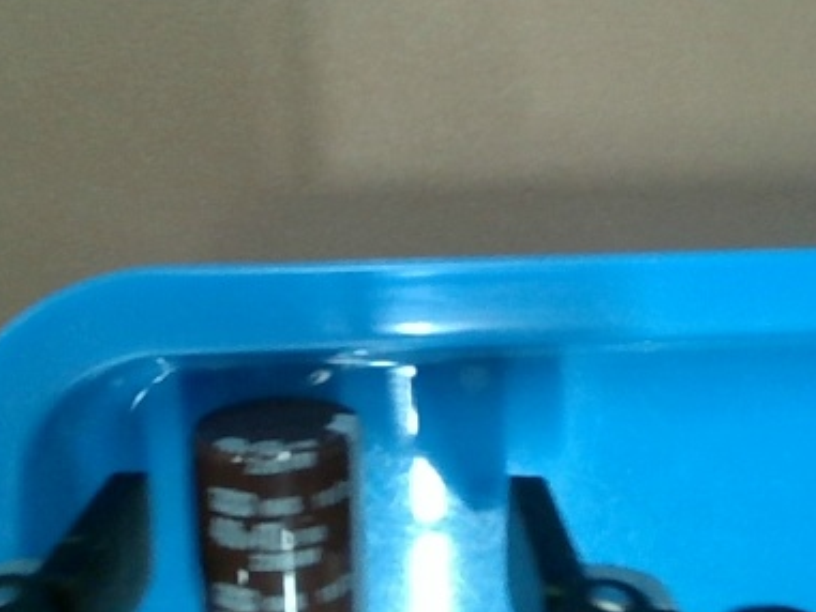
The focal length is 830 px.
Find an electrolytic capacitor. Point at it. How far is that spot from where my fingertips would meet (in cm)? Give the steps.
Where the fingertips would meet: pixel (325, 543), depth ≈ 16.4 cm
Electrolytic capacitor: pixel (279, 557), depth ≈ 12.9 cm
Forward = object depth − fingertip depth = 12.9 − 16.4 = -3.5 cm
Right of the fingertips ≈ -0.5 cm
Down from the fingertips ≈ -1.1 cm
Total distance = √(forward² + right² + down²) = √((-3.5)² + (-0.5)² + (-1.1)²) = 3.7 cm
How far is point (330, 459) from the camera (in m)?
0.131
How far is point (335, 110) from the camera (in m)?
0.154
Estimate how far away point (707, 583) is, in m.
0.171
